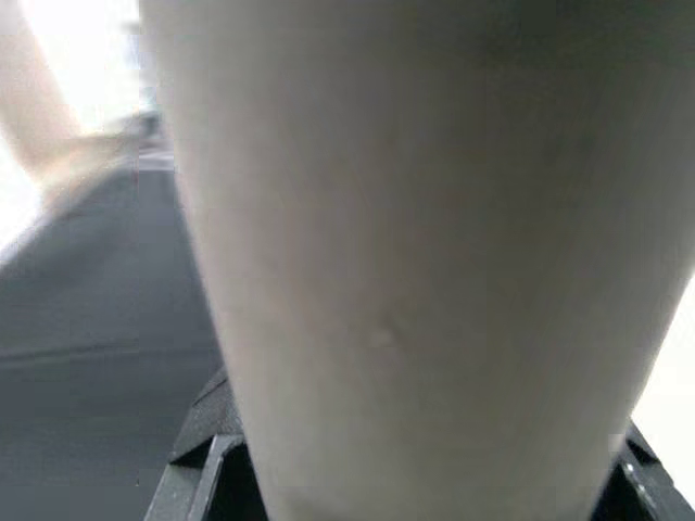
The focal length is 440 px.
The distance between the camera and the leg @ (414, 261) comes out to 43 mm.
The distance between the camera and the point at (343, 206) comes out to 41 mm.
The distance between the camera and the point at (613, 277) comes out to 44 mm.
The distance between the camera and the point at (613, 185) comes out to 40 mm.
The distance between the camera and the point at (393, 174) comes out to 39 mm.
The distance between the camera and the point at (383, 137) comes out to 38 mm.
